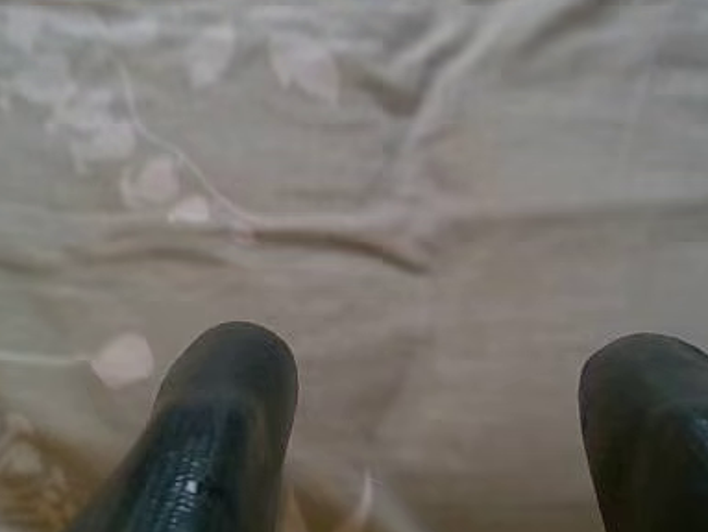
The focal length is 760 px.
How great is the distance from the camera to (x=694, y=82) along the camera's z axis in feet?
1.058

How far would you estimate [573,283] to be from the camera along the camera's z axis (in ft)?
0.923

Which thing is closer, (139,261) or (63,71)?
(139,261)

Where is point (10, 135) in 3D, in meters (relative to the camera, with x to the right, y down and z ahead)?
(-0.146, -0.054, 0.325)

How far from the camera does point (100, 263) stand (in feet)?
0.964

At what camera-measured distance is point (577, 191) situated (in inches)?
11.81

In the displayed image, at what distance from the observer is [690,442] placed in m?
0.068

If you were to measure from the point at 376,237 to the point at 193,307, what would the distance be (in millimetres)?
75

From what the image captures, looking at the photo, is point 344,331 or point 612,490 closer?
point 612,490

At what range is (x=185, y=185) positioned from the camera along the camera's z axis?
30.9 centimetres

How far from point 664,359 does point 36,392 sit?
0.245 m

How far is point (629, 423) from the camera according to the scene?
8.3cm

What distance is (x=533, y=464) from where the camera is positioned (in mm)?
254

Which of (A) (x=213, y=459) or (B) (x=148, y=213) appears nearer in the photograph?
(A) (x=213, y=459)

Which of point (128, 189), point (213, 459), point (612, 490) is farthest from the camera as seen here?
point (128, 189)

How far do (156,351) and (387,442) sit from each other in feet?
0.301

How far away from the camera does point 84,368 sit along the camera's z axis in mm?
275

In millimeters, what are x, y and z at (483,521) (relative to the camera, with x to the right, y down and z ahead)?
(45, 90, 251)

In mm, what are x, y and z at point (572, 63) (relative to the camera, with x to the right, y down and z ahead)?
(95, -88, 330)

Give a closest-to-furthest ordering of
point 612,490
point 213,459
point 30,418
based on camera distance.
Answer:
point 213,459
point 612,490
point 30,418

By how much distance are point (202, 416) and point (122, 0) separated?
332mm

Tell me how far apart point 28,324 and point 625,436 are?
252 mm

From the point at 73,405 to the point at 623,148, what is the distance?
239mm
